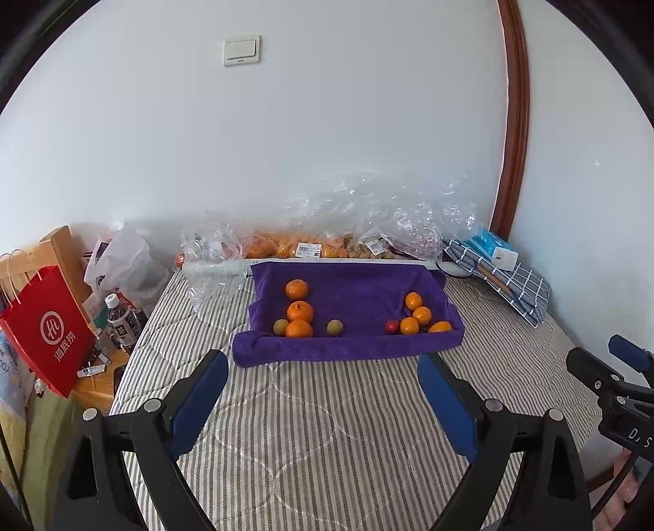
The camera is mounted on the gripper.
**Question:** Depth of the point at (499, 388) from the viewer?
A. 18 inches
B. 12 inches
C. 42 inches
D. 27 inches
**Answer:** B

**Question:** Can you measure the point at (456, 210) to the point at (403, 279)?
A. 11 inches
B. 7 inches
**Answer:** B

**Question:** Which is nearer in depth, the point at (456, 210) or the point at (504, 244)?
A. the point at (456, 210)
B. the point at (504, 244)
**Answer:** A

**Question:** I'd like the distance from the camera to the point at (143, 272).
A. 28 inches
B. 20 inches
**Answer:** B

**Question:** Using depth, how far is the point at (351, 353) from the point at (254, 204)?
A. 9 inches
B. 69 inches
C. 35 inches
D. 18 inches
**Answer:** D

